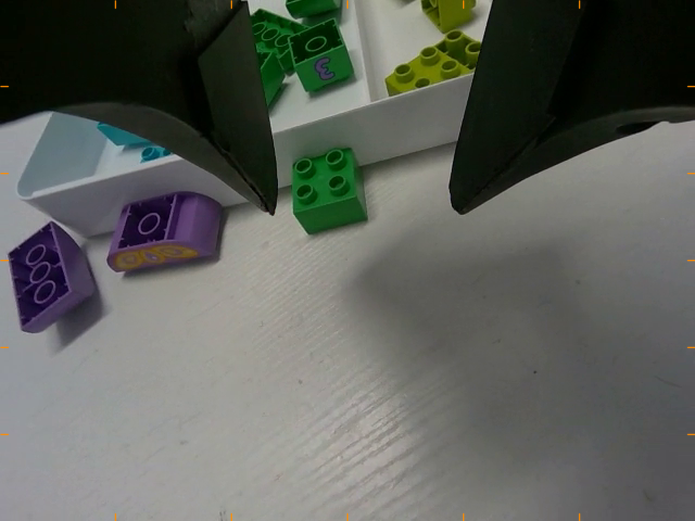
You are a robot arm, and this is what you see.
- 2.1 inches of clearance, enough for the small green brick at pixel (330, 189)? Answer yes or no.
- Yes.
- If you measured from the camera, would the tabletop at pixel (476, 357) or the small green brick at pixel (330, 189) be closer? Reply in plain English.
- Going with the tabletop.
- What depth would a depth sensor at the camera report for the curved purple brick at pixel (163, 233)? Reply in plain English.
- It's roughly 8.8 inches from the lens.
